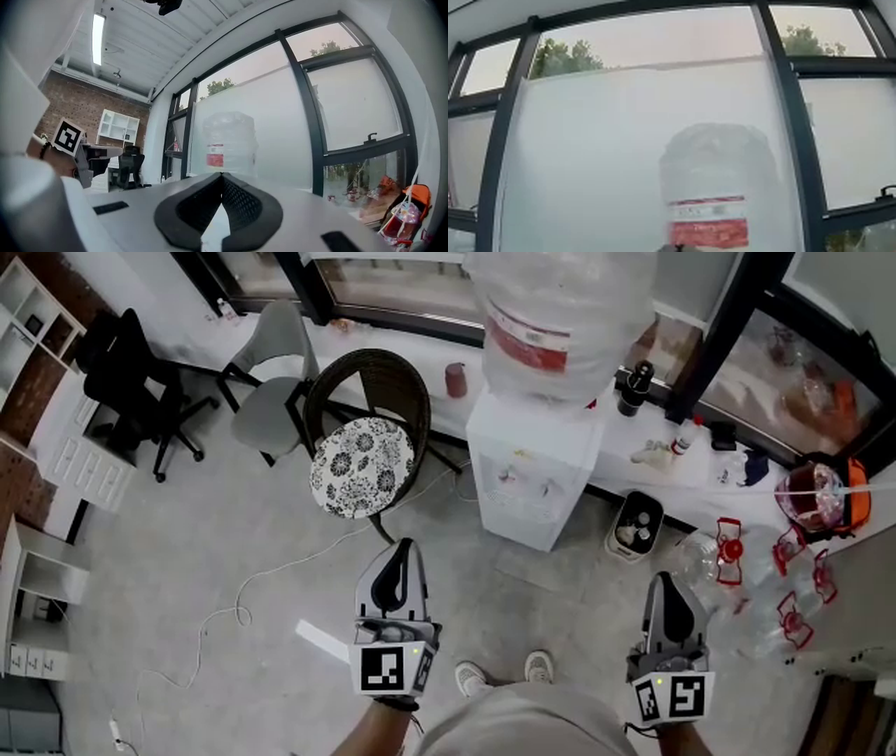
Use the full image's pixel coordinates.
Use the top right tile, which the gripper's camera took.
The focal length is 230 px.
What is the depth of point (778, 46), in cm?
119.4
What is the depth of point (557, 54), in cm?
149.9
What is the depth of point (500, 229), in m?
1.09
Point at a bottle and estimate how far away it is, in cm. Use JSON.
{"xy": [715, 189], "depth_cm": 43.7}
